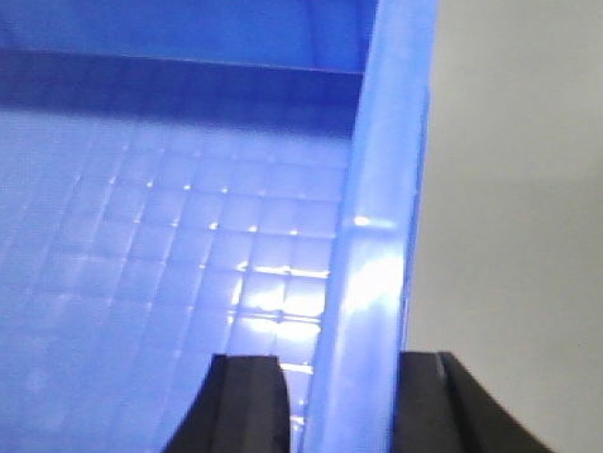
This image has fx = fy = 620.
> How much further from the camera does the spot at pixel (402,10) appear to be than the spot at pixel (237,390) (cm)? Just the number.
10.1
> How much further from the camera does the spot at pixel (97,23) appear to be than the spot at pixel (124,320) (cm)? Just the number.
6.8
> How much further from the camera does the spot at pixel (463,268) appear to be than the spot at pixel (147,391) (cm)? Just the number.
79.3
> How far is the spot at pixel (124,320) away from the blue bin at (110,256) (cm)? Just the number.
3.4
